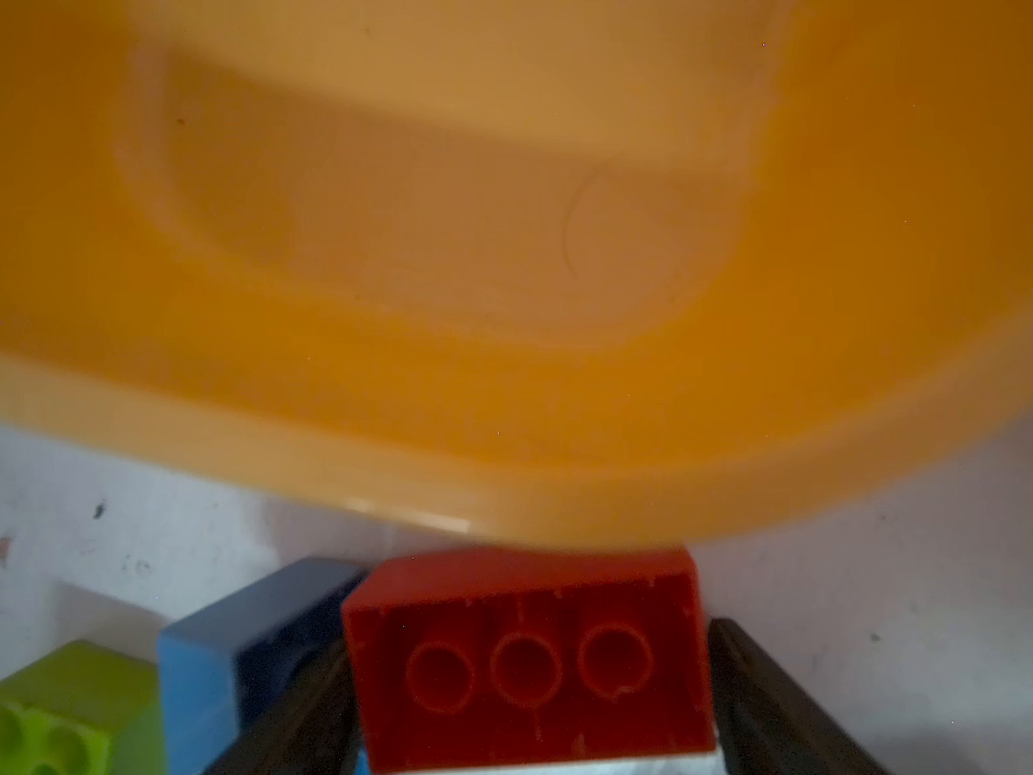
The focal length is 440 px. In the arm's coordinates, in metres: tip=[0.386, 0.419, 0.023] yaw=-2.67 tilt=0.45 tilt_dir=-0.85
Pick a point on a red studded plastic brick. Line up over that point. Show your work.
Red studded plastic brick: pixel (522, 657)
Going straight down, the gripper lands at: (530, 643)
Error right in the image ≈ 0.000 m
Error up in the image ≈ 0.007 m, ignoring height (the point only appears below the landing spot because of the viewpoint)
Image right, in the arm's axes = (cos(yaw), sin(yaw)) = (cos(-2.67), sin(-2.67)) = (-0.891, -0.454)
Image up, in the arm's axes = (-sin(yaw), cos(yaw)) = (0.454, -0.891)
Move = error right × image right + error up × image up = 0.000 × (-0.891, -0.454) + 0.007 × (0.454, -0.891) = (0.003, -0.006) m
New position = tip + move = (0.386, 0.419) + (0.003, -0.006) = (0.389, 0.413) m
Distance to move = √(0.003² + (-0.006)²) = 0.007 m
Already lined up (within 0.02 m)? 0.007 < 0.02, so yes
